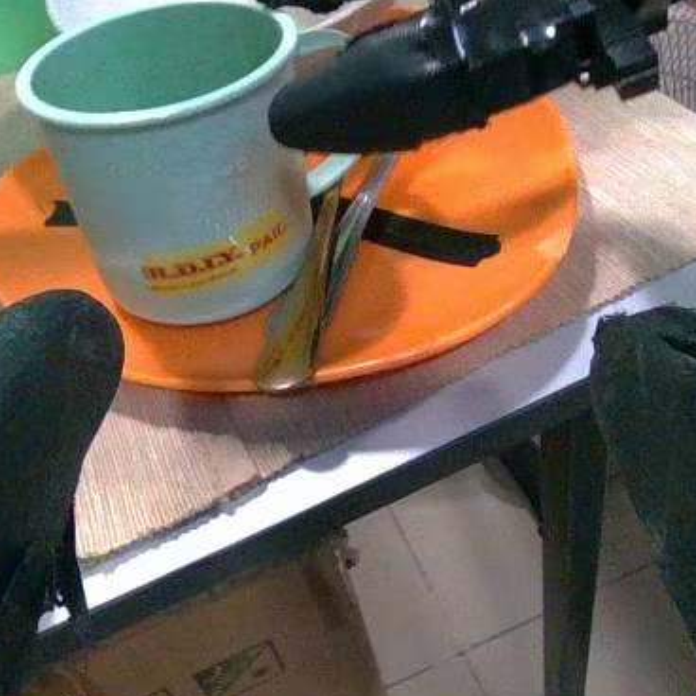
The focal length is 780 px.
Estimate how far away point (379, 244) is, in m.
0.269
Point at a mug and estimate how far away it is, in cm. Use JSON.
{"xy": [167, 61], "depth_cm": 25.6}
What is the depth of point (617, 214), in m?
0.266
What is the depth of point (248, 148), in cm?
21.1
